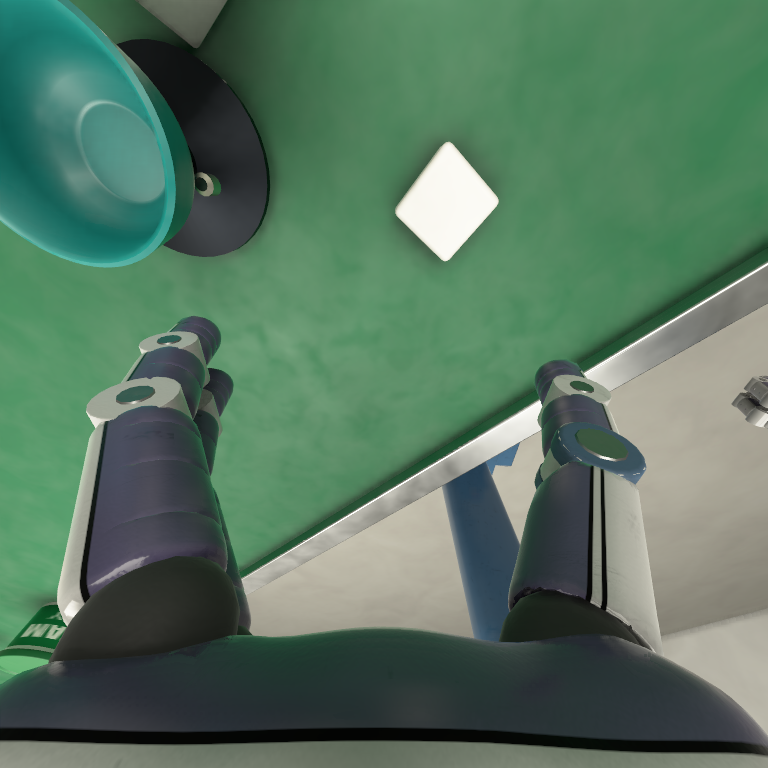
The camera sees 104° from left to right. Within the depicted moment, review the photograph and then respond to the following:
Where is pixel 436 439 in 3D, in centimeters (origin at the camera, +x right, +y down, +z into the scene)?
(5.7, 6.0, 32.4)

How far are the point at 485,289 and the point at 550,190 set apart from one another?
7.5 cm

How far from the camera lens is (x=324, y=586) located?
7.034 feet

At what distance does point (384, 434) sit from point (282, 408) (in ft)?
0.357

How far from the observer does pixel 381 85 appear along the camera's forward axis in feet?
0.581

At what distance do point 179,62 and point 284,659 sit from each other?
0.873 feet

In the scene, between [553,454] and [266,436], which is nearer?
[553,454]

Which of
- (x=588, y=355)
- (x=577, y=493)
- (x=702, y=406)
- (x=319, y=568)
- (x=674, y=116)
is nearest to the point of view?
(x=577, y=493)

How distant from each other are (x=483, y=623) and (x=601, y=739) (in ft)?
2.467

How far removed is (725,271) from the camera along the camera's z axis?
0.233 metres

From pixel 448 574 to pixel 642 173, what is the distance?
2384 millimetres

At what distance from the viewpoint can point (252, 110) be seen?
0.599 ft

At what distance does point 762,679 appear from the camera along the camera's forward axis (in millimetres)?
2180

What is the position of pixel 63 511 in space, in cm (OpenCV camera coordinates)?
(-41.6, 16.5, 38.6)

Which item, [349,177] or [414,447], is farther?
[414,447]

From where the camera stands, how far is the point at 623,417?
1347 mm

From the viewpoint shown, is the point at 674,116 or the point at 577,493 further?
the point at 674,116

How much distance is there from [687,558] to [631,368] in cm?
273.9

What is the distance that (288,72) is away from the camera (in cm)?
17.4

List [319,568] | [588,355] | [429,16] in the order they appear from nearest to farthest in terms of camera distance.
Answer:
[429,16] → [588,355] → [319,568]

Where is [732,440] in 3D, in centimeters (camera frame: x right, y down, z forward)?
(166.7, 27.0, 142.3)

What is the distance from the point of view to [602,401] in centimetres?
9.8

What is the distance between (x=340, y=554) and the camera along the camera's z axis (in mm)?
1926
